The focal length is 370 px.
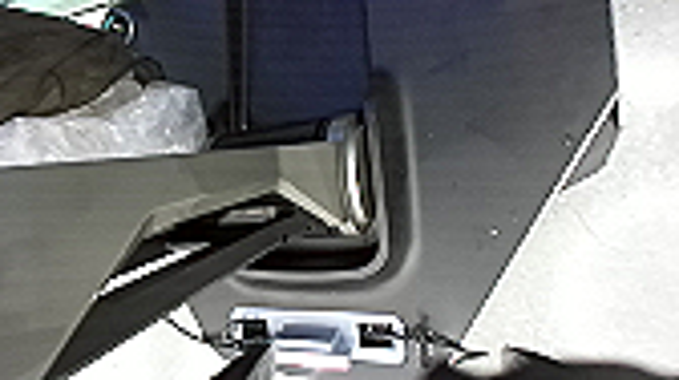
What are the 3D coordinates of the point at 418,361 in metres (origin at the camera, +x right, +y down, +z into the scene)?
(0.091, 0.196, 0.415)

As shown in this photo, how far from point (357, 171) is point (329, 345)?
0.752 feet

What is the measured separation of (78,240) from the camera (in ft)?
0.434

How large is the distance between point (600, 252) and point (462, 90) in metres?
0.425

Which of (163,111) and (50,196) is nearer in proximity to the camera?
(50,196)

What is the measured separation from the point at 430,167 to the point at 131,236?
29.5cm

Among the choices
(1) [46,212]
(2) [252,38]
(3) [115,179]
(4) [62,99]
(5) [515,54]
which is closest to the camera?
(1) [46,212]

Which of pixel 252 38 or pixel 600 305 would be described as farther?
pixel 600 305

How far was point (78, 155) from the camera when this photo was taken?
0.296 meters

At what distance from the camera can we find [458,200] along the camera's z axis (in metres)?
0.376

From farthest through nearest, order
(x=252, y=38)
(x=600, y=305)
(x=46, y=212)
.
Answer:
(x=600, y=305)
(x=252, y=38)
(x=46, y=212)

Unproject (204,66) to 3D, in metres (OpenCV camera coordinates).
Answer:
(-0.177, -0.162, 0.480)

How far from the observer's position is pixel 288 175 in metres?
0.271

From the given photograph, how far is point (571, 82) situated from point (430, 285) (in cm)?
24.1

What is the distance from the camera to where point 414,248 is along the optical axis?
0.393m

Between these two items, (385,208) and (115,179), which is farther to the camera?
(385,208)

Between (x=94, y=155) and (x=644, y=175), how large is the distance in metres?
0.718

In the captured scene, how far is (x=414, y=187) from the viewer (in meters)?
0.385

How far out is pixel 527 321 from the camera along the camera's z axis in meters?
0.665

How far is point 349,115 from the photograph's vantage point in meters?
0.367

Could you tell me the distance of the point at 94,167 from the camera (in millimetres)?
137

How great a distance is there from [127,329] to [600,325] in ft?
2.399

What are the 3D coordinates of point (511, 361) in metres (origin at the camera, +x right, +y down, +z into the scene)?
(0.043, 0.043, 0.090)
